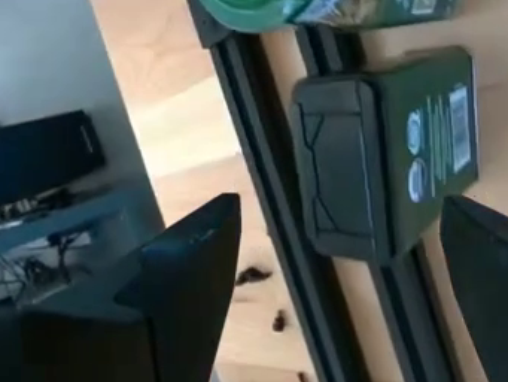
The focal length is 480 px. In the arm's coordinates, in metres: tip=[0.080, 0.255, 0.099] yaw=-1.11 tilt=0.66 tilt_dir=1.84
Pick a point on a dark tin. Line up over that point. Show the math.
Dark tin: at (392, 154)
Spot straight below the gripper: (422, 166)
Error right in the picture ≈ -0.004 m
Error up in the picture ≈ 0.005 m
Picture right, in the arm's axes = (cos(yaw), sin(yaw)) = (cos(-1.11), sin(-1.11)) = (0.445, -0.896)
Picture up, in the arm's axes = (-sin(yaw), cos(yaw)) = (0.896, 0.445)
Move = error right × picture right + error up × picture up = -0.004 × (0.445, -0.896) + 0.005 × (0.896, 0.445) = (0.003, 0.006) m
Target = tip + move = (0.080, 0.255) + (0.003, 0.006) = (0.083, 0.261) m
Length of the move = √(0.003² + 0.006²) = 0.007 m
Lined up before the move (within 0.02 m)? 0.007 < 0.02, so yes
